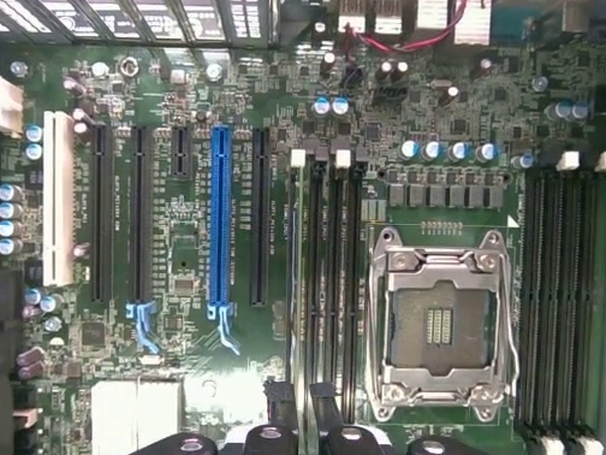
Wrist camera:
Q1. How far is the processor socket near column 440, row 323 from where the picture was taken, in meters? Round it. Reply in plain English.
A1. From the lens, the processor socket near column 440, row 323 is about 0.25 meters away.

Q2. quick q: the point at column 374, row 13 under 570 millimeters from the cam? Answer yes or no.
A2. yes

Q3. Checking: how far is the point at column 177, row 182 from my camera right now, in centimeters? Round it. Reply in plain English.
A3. Along the camera's viewing axis, the point at column 177, row 182 is 25 centimeters out.

